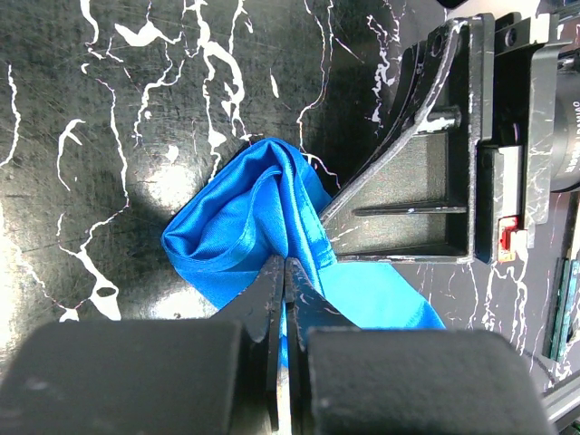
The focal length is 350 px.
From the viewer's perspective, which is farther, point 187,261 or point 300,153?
point 300,153

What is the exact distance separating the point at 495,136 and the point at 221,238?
0.122m

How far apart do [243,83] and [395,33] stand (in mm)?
102

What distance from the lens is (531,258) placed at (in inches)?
12.84

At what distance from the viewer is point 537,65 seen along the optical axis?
0.418 ft

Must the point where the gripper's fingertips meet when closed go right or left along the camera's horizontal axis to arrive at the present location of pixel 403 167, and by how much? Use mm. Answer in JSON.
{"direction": "right", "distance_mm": 52}

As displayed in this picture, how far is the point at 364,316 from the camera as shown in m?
0.214

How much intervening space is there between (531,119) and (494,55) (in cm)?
2.9

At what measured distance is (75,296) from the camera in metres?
0.145

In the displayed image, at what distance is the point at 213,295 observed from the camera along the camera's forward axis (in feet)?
0.511

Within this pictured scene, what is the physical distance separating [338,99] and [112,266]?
0.457 ft

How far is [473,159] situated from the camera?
0.473 feet

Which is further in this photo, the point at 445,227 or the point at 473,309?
the point at 473,309

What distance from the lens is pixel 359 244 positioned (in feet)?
0.541

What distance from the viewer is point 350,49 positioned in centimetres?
19.0

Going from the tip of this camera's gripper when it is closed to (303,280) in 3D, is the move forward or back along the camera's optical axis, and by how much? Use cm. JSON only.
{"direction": "back", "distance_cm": 3.6}

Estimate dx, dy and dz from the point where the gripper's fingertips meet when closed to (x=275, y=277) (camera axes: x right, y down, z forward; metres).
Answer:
(-0.003, -0.001, -0.034)

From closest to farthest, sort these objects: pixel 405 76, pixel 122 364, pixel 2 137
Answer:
pixel 122 364 < pixel 2 137 < pixel 405 76

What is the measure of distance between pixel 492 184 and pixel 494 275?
7.57 inches

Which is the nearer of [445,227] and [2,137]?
[2,137]

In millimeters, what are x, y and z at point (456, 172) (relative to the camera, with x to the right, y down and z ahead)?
(72, -21, 154)

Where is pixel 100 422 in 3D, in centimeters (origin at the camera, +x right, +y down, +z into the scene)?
(-1.6, 1.7, 2.9)

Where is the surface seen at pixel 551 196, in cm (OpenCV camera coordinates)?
(24.5, -2.3, 33.0)

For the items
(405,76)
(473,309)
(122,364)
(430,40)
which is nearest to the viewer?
(122,364)

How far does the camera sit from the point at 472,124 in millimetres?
140

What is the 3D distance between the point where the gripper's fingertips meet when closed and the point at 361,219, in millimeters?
41

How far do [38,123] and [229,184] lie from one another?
75 millimetres
